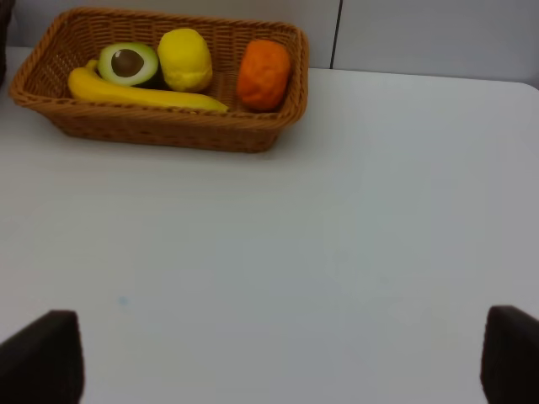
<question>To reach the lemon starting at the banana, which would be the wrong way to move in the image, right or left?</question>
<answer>left</answer>
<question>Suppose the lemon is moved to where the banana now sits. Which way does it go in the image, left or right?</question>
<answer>left</answer>
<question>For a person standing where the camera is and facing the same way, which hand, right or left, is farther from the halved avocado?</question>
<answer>right</answer>
